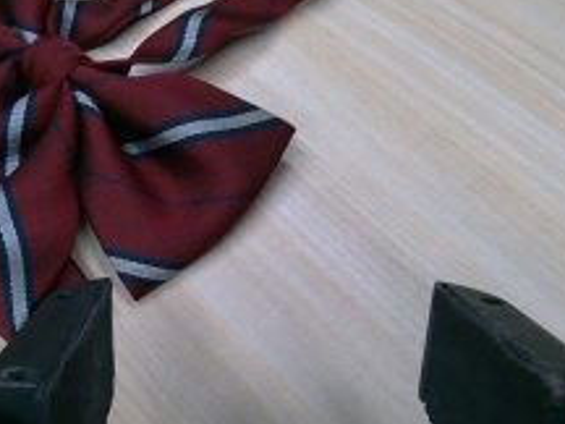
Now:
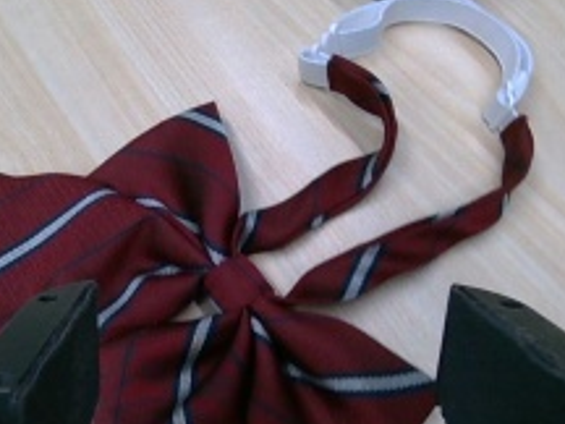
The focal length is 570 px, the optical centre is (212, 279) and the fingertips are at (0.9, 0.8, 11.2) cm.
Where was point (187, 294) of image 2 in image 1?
[1, 83]
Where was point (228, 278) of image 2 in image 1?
[46, 54]
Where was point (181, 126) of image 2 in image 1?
out of view
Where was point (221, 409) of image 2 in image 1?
[46, 182]
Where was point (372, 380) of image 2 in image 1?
[214, 122]
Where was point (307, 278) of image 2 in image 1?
[135, 53]
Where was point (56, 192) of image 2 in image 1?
out of view
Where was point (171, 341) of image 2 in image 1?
out of view
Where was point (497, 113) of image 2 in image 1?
out of view
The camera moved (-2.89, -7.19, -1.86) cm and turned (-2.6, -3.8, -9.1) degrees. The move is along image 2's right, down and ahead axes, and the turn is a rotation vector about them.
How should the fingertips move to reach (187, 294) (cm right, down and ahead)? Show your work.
Match in image 1: (1, 83)
Lens distortion: small
Without the rotation = (1, 83) rotated by (2.6, 3.8, 9.1) degrees = (75, 30)
Parallax in y = 30 − 294 = -264 px
Pixels from centre = 30 − 279 = -249 px
Depth = (focal length × move down − pixels from centre × move ahead) / parallax = (570 × (-7.19) − (-249) × (-1.86)) / (-264) = (-4098.3 − 463.14) / (-264) = -4561.44 / (-264) = 17.3 cm
Right of the camera = (x − centre x) × depth / focal length = (187 − 212) × 17.3 / 570 = -0.8 cm
Down from the camera = (y − centre y) × depth / focal length = (294 − 279) × 17.3 / 570 = 0.5 cm
From the fingertips = (right, down, depth) − fingertips = (-0.8, 0.5, 17.3) − (0.9, 0.8, 11.2) = (-1.7, -0.3, 6.1) cm
If I closed now, would that point be between the fingertips? no
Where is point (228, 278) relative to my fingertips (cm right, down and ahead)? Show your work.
Match in image 1: (46, 54)
Lens distortion: small
Without the rotation = (46, 54) rotated by (2.6, 3.8, 9.1) degrees = (123, 7)
Parallax in y = 7 − 278 = -271 px
Pixels from centre = 7 − 279 = -272 px
Depth = (focal length × move down − pixels from centre × move ahead) / parallax = (570 × (-7.19) − (-272) × (-1.86)) / (-271) = (-4098.3 − 505.92) / (-271) = -4604.22 / (-271) = 17.0 cm
Right of the camera = (x − centre x) × depth / focal length = (228 − 212) × 17.0 / 570 = 0.5 cm
Down from the camera = (y − centre y) × depth / focal length = (278 − 279) × 17.0 / 570 = 0.0 cm
From the fingertips = (right, down, depth) − fingertips = (0.5, 0.0, 17.0) − (0.9, 0.8, 11.2) = (-0.4, -0.8, 5.8) cm
If I closed now, would that point be between the fingertips? no
